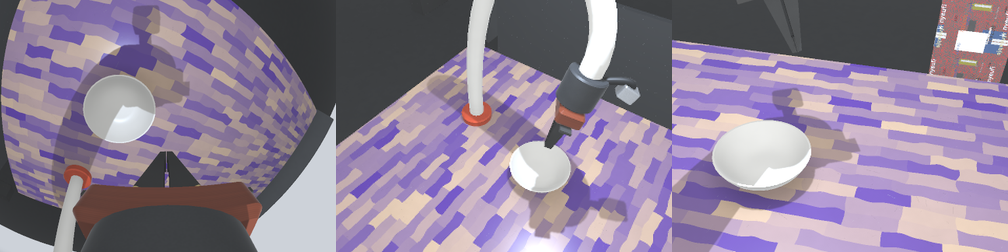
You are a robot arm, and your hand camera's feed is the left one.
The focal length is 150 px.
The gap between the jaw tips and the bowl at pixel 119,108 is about 21.4cm.
